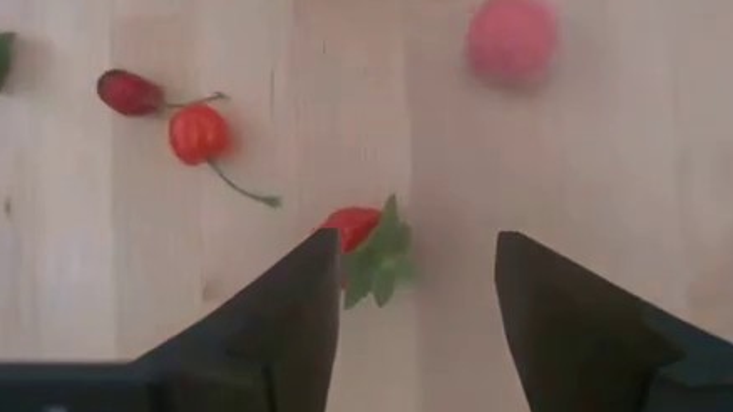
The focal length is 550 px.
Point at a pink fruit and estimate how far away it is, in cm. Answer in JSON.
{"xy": [511, 41], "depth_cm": 17.7}
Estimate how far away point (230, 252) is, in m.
0.23
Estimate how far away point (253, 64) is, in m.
0.23
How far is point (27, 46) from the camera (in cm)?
26.5
